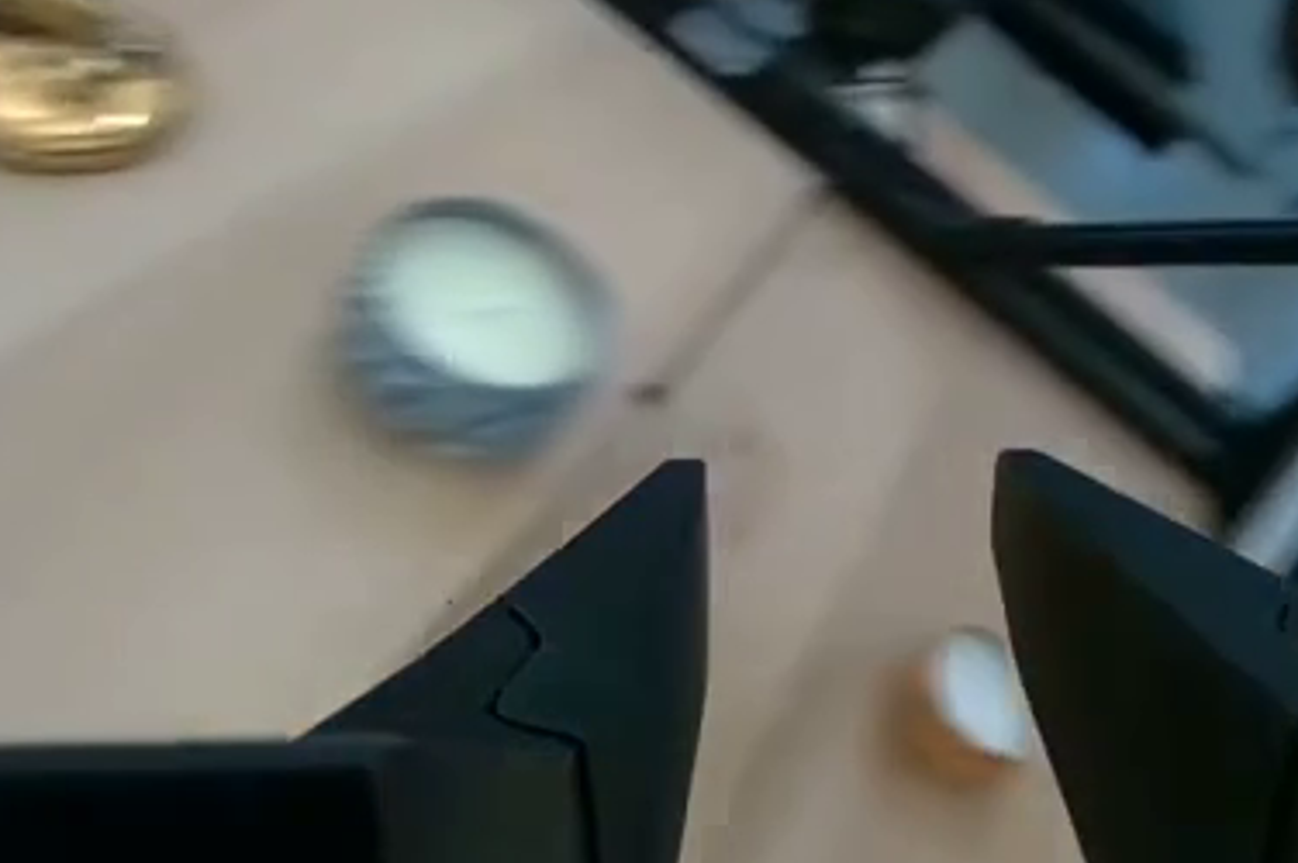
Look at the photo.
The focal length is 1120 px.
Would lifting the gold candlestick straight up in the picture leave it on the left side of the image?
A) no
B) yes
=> B)
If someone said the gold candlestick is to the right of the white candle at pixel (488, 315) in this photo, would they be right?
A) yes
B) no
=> B)
